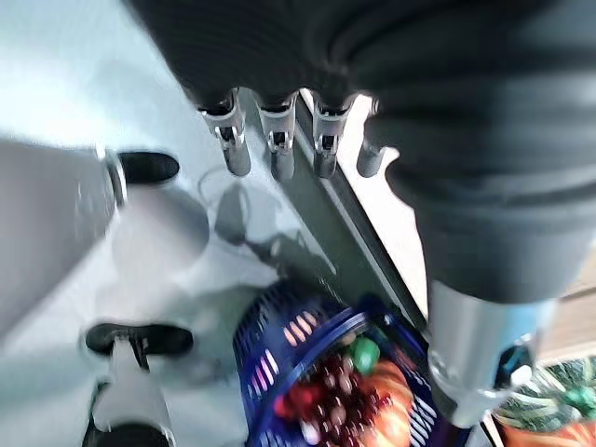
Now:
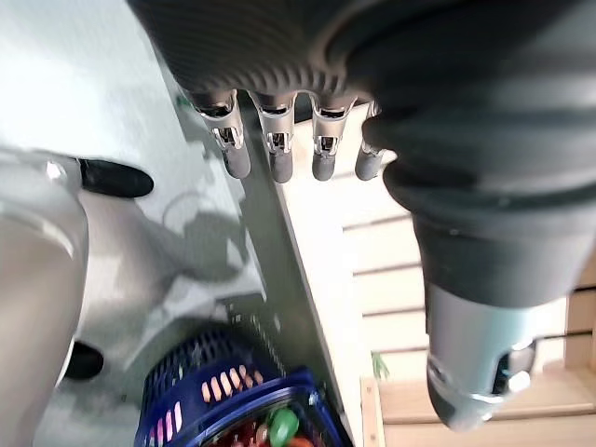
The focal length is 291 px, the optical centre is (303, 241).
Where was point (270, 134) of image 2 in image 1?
on the gripper
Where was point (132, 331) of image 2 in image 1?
[207, 304]
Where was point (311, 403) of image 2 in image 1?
[387, 323]
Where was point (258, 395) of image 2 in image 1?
[337, 325]
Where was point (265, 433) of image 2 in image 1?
[351, 362]
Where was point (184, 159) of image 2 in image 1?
[199, 130]
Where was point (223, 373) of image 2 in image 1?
[298, 317]
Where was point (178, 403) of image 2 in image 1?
[267, 349]
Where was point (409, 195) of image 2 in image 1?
on the gripper
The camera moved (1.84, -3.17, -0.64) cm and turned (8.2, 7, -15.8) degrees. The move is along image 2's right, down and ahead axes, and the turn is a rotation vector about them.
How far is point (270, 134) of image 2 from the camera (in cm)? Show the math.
In image 1: it moves with the camera, so can't triangulate
Depth by eye ≈ 15.6 cm
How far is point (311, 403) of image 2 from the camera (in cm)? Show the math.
In image 1: (387, 323)
Lens distortion: small
Without the rotation = (387, 323) rotated by (-8.2, -7, 15.8) degrees = (322, 383)
Shift in y = 383 - 403 = -20 px
Pixels from centre = 383 - 241 = 142 px
Depth = (focal length × move down - pixels from centre × move ahead) / shift = (291 × (-3.17) - 142 × (-0.64)) / (-20) = (-922.47 - (-90.88)) / (-20) = -831.59 / (-20) = 41.6 cm
